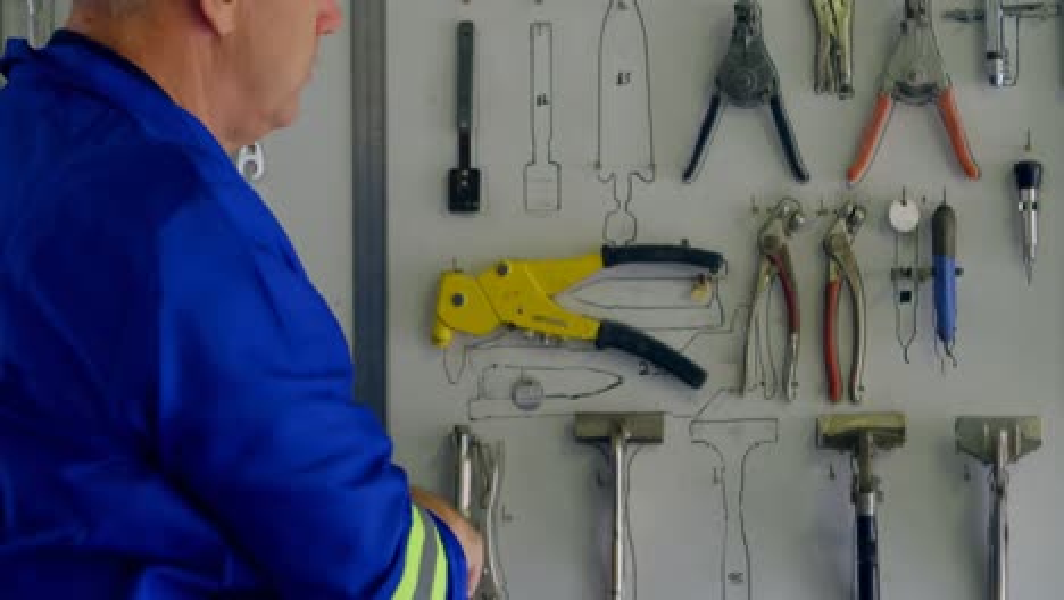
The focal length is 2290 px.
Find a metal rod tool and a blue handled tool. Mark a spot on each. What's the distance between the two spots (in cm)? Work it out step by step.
Metal rod tool: at (464, 130), depth: about 225.8 cm
Blue handled tool: at (944, 276), depth: about 217.7 cm
Offset in the image plane: about 48.0 cm
Depth offset = 225.8 - 217.7 = 8.1 cm
Straight-line distance = sqrt(offset in the image plane^2 + depth offset^2) = sqrt(48.0^2 + 8.1^2) = 48.7 cm
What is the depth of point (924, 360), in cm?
221.4
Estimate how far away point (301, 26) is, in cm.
165.4
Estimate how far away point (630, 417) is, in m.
2.23
